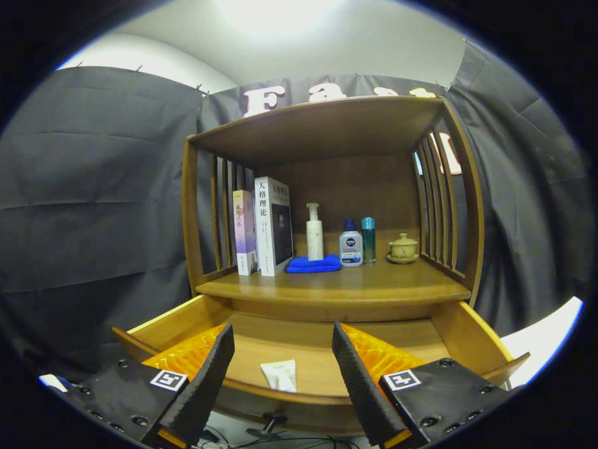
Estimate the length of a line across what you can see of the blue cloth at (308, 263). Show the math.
Real size ≈ 12.9 cm
Endpoints: (288, 265), (340, 262)
Size in the image = √((340 - 288)² + (265 - 262)²) = 52 px
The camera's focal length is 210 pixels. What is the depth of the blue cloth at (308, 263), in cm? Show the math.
Distance = focal length × real size / size in the image = 210 × 12.9 / 52 = 52.1 cm
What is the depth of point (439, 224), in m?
0.40
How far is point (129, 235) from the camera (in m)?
0.75
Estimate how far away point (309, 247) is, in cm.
58.0
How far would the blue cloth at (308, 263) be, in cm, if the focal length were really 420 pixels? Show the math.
Distance = focal length × real size / size in the image = 420 × 12.9 / 52 = 104.2 cm
